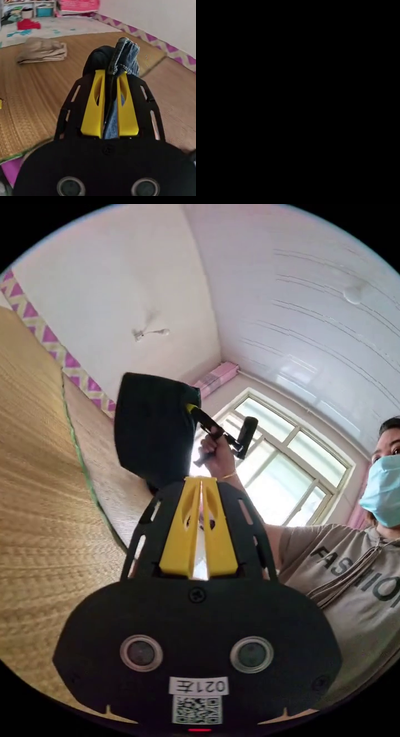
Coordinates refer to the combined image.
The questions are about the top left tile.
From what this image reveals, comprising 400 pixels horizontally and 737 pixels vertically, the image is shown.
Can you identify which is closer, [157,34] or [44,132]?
[44,132]

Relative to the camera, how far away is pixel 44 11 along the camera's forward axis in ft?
6.14

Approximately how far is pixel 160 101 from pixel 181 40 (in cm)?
150.9

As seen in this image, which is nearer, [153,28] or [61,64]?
[61,64]

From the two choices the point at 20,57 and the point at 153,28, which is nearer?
the point at 20,57

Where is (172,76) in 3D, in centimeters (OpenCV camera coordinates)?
(92.3, -22.6, 106.4)

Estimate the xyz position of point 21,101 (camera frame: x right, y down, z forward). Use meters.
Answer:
(-0.453, 0.048, 0.542)

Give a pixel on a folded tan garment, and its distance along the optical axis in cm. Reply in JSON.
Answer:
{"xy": [42, 51], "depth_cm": 84.3}

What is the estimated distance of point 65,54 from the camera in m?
0.91

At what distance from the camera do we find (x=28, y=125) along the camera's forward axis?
1.561 feet

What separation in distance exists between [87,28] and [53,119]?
183.1 cm

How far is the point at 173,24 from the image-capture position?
1223 millimetres

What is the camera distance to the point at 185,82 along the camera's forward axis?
3.328 feet

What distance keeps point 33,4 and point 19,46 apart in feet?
6.38

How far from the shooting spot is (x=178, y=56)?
1.45m

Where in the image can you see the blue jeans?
(121, 55)

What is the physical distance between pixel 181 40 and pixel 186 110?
1434 millimetres

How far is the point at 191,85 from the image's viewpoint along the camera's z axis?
99.0 cm

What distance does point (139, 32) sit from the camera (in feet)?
5.90
